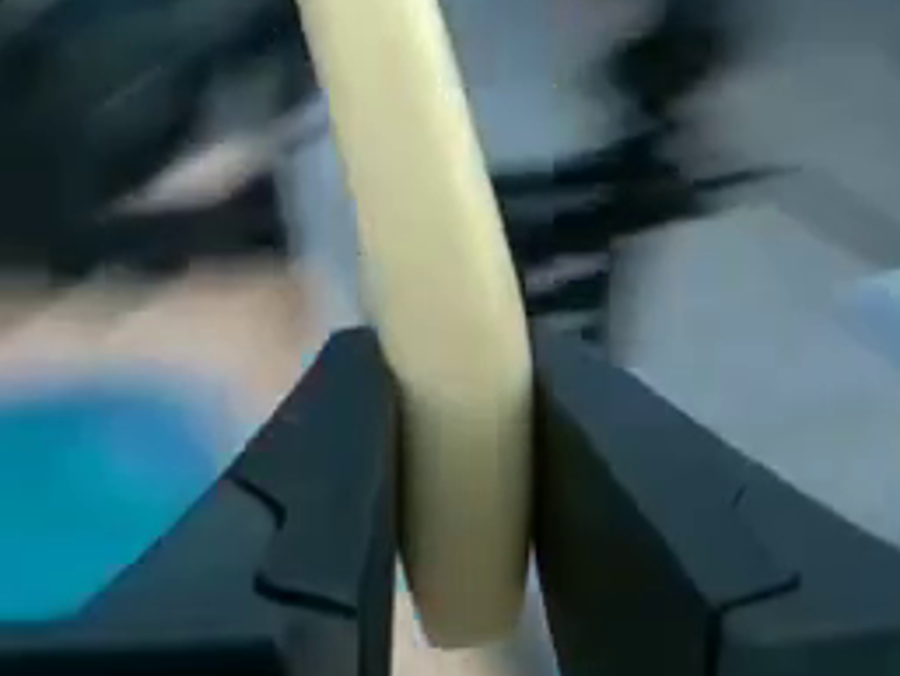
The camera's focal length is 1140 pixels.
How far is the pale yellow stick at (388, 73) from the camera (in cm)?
9.4
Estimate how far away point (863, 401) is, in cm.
204.0
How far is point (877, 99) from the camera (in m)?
3.432
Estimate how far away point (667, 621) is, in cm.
6.7
